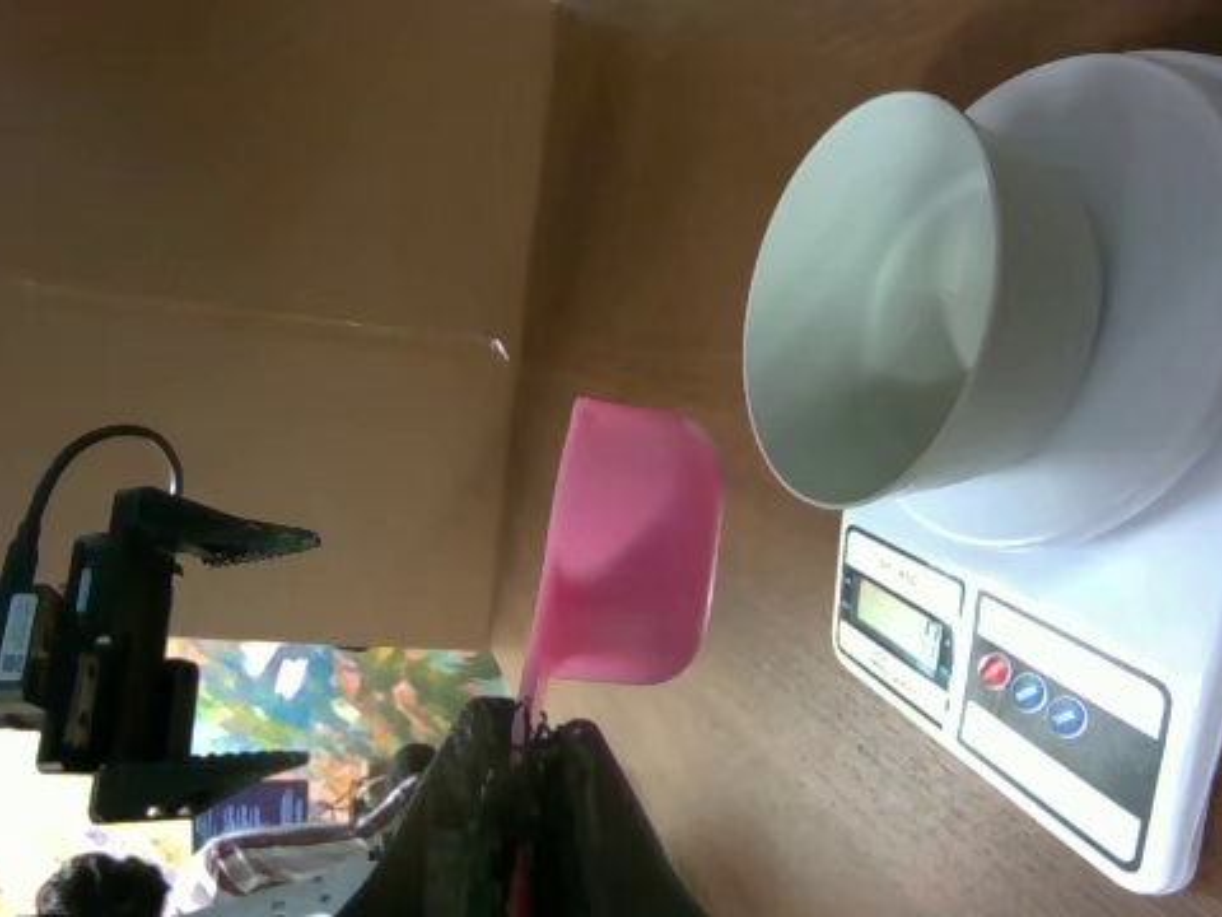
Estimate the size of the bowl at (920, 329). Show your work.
True span ≈ 11.1 cm
Opposite edges: (797, 495), (1018, 156)
Apparent span = sqrt((1018 - 797)^2 + (495 - 156)^2) = 405 px
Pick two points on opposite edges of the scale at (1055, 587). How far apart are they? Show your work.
True span ≈ 21.4 cm
Opposite edges: (991, 783), (1213, 60)
Apparent span = sqrt((1213 - 991)^2 + (783 - 60)^2) = 756 px
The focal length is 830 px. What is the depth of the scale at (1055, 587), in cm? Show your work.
Distance from the camera = focal length * true span / apparent span = 830 * 21.4 / 756 = 23.5 cm
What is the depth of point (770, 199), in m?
0.467
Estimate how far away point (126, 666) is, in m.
0.357
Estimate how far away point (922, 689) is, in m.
0.297
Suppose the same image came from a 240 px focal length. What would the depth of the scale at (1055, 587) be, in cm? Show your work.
Distance from the camera = focal length * true span / apparent span = 240 * 21.4 / 756 = 6.8 cm
